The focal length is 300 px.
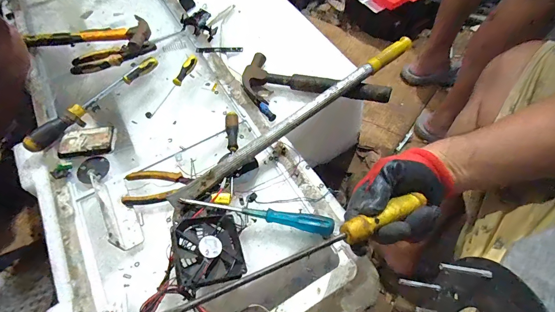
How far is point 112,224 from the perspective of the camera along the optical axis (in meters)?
0.489

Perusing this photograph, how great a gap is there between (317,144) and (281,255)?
45.3 centimetres

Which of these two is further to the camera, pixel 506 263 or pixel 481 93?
pixel 481 93

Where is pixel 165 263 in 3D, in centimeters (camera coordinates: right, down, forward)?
(-17.1, 16.5, 46.3)

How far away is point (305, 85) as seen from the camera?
0.619 metres

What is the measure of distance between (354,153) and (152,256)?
1.962 ft

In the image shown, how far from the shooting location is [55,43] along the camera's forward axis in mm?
723

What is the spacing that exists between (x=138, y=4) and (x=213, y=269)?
29.11 inches

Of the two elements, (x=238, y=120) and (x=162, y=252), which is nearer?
(x=162, y=252)

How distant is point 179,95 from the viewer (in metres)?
0.642

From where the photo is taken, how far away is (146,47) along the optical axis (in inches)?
27.13

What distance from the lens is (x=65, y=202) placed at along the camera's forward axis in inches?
20.49

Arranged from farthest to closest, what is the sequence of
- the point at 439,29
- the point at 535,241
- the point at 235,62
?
1. the point at 439,29
2. the point at 235,62
3. the point at 535,241

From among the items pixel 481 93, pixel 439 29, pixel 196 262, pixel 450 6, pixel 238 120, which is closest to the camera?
pixel 196 262

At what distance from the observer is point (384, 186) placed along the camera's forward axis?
33.5 centimetres

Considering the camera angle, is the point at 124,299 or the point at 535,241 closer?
the point at 535,241

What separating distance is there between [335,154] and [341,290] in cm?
48.1

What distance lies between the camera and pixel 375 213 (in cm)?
32.4

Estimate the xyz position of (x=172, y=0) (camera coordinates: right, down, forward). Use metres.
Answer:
(-0.282, -0.417, 0.809)

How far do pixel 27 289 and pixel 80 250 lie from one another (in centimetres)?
39.5

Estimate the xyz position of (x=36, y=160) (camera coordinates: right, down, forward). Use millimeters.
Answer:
(-466, 8, 582)

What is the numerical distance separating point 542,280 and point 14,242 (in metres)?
1.033

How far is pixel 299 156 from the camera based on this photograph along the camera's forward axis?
0.559m
